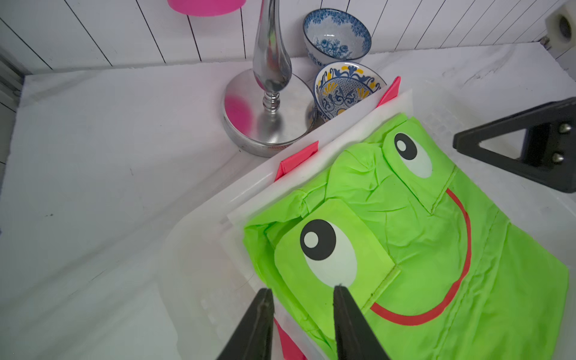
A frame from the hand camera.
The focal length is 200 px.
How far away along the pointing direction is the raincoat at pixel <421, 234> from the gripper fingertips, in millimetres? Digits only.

84

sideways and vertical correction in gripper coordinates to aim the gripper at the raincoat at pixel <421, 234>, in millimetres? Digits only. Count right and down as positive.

[117, 39]

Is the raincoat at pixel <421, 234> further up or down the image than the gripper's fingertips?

up

